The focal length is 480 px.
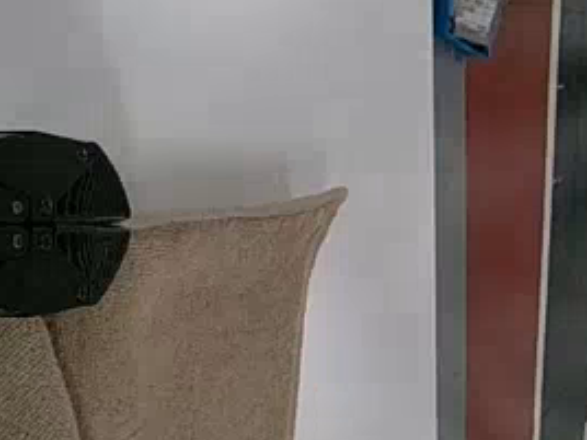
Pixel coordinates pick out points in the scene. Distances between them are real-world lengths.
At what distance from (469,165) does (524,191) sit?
609 millimetres

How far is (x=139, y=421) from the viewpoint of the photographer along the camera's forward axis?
247mm

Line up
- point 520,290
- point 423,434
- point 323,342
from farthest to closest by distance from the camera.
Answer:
1. point 520,290
2. point 423,434
3. point 323,342

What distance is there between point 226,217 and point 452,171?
186.4 cm

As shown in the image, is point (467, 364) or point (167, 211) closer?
point (167, 211)

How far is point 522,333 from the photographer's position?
2.718m

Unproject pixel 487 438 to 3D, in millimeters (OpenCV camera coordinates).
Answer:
(1063, 1204, 2591)

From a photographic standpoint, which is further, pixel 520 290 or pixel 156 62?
pixel 520 290

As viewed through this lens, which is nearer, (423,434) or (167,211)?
(167,211)

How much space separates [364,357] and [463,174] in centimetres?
182.6

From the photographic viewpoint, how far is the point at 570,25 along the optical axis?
103.09 inches

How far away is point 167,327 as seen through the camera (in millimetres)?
252

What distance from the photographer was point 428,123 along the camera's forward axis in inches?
15.35

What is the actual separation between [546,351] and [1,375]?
132.95 inches

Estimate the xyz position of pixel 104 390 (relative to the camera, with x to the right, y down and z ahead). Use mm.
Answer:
(-94, 85, 233)

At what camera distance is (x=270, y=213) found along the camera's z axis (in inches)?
10.80

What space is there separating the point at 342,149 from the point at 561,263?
3.132 metres

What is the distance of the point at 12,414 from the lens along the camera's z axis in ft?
0.670

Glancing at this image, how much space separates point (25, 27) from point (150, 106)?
0.062m

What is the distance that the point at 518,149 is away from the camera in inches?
93.48

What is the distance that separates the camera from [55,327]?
21.5cm

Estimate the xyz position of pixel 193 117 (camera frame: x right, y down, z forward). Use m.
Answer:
(-0.053, -0.055, 0.252)

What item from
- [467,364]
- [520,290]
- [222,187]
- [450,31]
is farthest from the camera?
[520,290]
